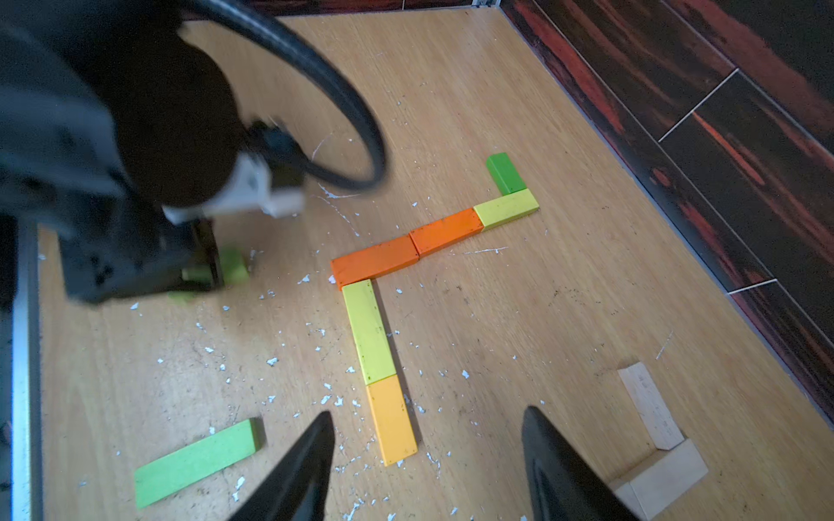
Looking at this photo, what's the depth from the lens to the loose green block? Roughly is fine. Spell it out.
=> Twenty-two centimetres
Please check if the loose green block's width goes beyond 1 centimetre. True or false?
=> True
